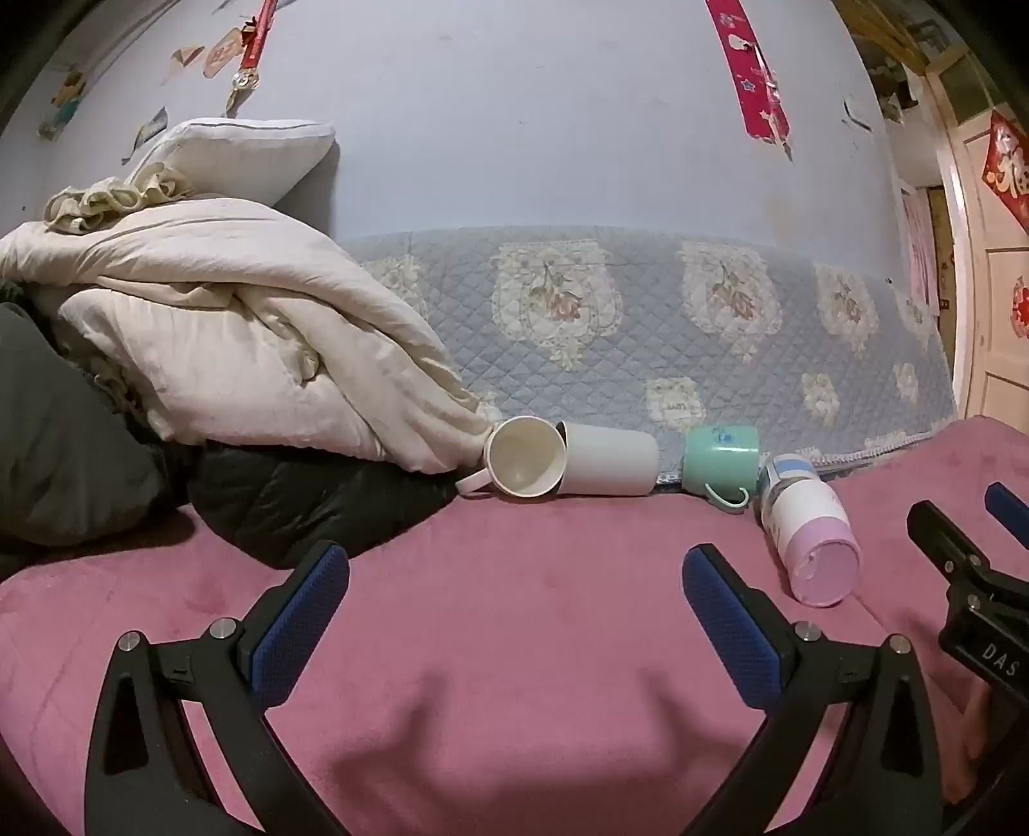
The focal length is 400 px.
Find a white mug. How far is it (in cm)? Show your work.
Position in the image: (525, 456)
Endpoints: (510, 494), (514, 417)
Size in the image = √((514 − 510)² + (494 − 417)²) = 77 px
Actual size ≈ 8.0 cm
Distance from the camera = focal length × actual size ÷ size in the image = 400 × 8.0 ÷ 77 = 41.6 cm
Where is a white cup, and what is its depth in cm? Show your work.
Position in the image: (608, 463)
Endpoints: (607, 496), (611, 428)
Size in the image = √((611 − 607)² + (496 − 428)²) = 68 px
Actual size ≈ 7.4 cm
Distance from the camera = focal length × actual size ÷ size in the image = 400 × 7.4 ÷ 68 = 43.5 cm
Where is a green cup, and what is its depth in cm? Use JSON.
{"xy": [719, 465], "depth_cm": 39.6}
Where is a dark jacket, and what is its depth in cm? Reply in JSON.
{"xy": [289, 502], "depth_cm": 26.8}
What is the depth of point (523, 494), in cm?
39.9
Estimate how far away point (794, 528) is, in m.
0.26
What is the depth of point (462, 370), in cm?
56.8
